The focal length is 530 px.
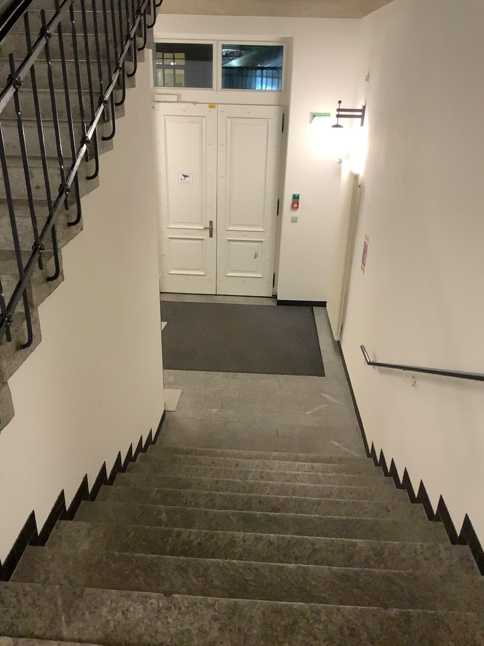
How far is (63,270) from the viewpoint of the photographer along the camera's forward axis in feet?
8.09

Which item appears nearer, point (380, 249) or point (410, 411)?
point (410, 411)

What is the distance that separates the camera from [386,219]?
437cm

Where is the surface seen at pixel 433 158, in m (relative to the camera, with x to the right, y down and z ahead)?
(1.17, -0.95, 3.24)

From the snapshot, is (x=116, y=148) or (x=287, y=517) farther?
(x=116, y=148)

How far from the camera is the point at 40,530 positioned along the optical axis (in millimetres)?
2346

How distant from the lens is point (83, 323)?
9.13ft

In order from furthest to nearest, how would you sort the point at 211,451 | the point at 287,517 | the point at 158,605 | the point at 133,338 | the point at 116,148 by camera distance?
the point at 211,451 → the point at 133,338 → the point at 116,148 → the point at 287,517 → the point at 158,605

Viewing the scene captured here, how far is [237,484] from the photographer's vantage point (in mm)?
3463

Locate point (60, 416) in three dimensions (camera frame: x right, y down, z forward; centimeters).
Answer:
(-84, 47, 250)

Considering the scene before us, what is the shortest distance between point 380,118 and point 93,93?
9.94 ft

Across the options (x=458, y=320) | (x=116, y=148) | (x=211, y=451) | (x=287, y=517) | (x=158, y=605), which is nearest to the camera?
(x=158, y=605)

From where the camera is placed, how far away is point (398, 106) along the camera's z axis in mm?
4090

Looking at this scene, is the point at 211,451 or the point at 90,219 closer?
the point at 90,219

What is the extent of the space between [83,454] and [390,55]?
3.84m

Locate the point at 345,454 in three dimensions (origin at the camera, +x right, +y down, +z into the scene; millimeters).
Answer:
(869, 1150, 4453)

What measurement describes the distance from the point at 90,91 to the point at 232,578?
7.16ft

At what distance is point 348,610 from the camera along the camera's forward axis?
1858 mm

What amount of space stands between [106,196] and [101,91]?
675mm

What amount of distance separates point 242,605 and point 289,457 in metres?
2.45

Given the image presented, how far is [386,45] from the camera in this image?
4.55 m

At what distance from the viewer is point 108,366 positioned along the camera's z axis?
3283 mm

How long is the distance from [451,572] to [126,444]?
2.35 m
